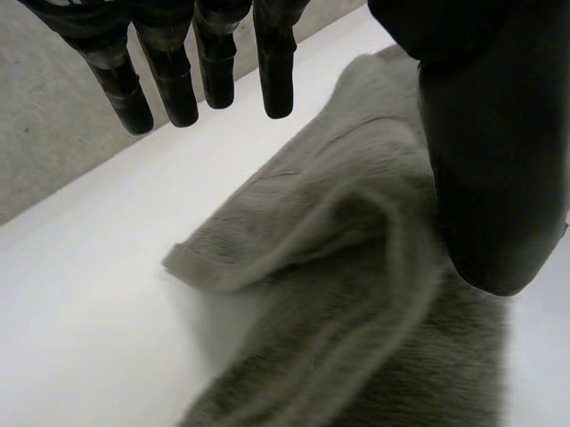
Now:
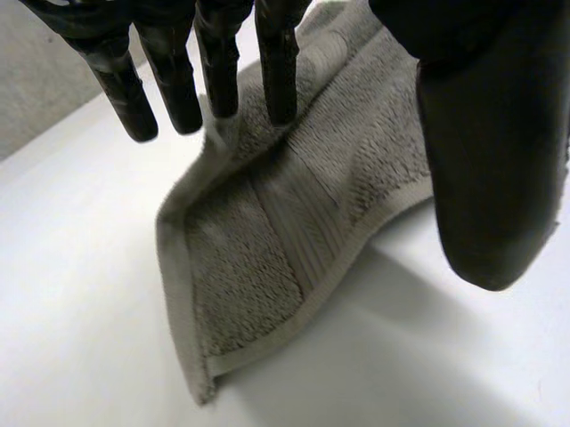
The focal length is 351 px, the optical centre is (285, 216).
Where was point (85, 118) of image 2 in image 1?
[50, 209]
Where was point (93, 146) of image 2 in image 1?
[44, 249]
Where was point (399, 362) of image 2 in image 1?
out of view
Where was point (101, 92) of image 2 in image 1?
[77, 179]
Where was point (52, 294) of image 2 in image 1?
out of view
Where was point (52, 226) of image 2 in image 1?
out of view
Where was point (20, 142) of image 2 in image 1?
out of view
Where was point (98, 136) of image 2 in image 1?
[53, 236]
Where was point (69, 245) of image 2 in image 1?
out of view
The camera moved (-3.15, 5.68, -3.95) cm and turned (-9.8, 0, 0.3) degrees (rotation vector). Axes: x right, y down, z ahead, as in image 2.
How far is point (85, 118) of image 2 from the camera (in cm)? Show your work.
Same point in image 1: (50, 209)
Lens distortion: small
Corrected for the turn = (50, 209) rotated by (9.8, 0, -0.3) degrees = (46, 149)
Disparity in x = 46 − 85 = -39 px
Pixels from centre = 46 − 285 = -239 px
Depth = (focal length × move right − pixels from centre × move ahead) / disparity = (351 × (-3.15) − (-239) × (-3.95)) / (-39) = (-1105.65 − 944.05) / (-39) = -2049.7 / (-39) = 52.6 cm
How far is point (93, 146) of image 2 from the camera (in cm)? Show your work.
Same point in image 1: (44, 249)
Lens distortion: small
Corrected for the turn = (44, 249) rotated by (9.8, 0, -0.3) degrees = (44, 190)
Disparity in x = 44 − 93 = -49 px
Pixels from centre = 44 − 285 = -241 px
Depth = (focal length × move right − pixels from centre × move ahead) / disparity = (351 × (-3.15) − (-241) × (-3.95)) / (-49) = (-1105.65 − 951.95) / (-49) = -2057.6 / (-49) = 42.0 cm
